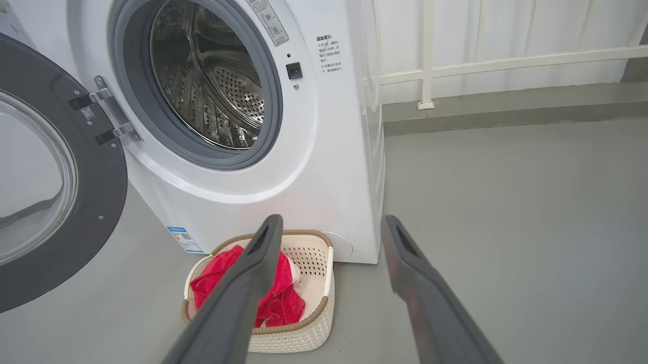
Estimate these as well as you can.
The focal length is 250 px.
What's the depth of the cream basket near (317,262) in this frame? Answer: about 629mm
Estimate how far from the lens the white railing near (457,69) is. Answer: about 1139mm
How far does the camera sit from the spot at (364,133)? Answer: about 428mm
